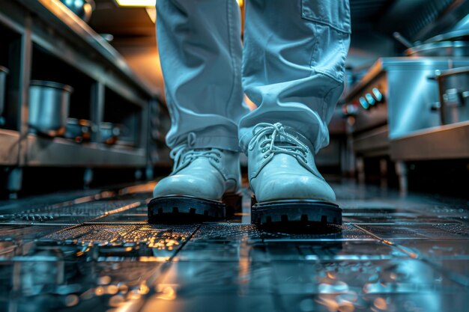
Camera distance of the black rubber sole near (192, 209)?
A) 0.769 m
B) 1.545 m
A) 0.769 m
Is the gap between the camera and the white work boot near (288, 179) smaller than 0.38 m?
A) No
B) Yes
A) No
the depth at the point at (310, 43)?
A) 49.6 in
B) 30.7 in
B) 30.7 in
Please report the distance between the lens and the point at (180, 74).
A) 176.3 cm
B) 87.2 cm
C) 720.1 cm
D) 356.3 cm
B) 87.2 cm
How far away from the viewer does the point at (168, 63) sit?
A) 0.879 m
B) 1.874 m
A) 0.879 m
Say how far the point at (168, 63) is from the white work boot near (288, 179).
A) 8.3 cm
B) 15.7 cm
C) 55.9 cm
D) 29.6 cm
D) 29.6 cm
